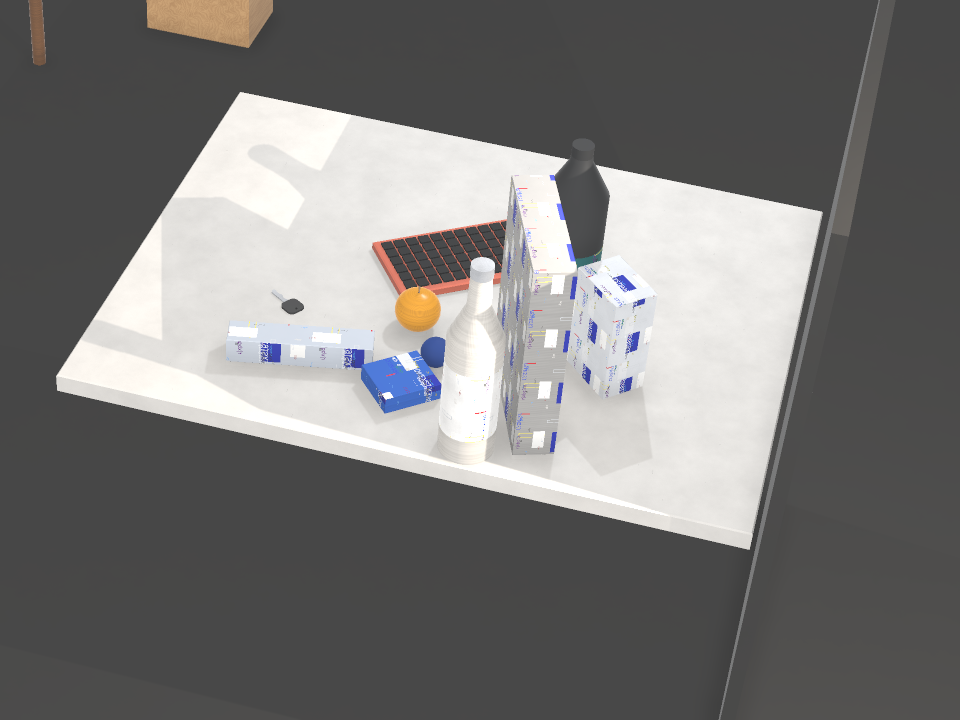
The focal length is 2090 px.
Okay, the ball near (433,352) versus the point at (179,587): which one's closer to the camera? Answer: the ball near (433,352)
Find the depth of the box near (299,345). Answer: approximately 2.83 meters
Check if the point at (452,383) is closer to camera than the point at (237,713). True or false? Answer: true
Range to the key near (289,304)? Answer: approximately 2.95 meters
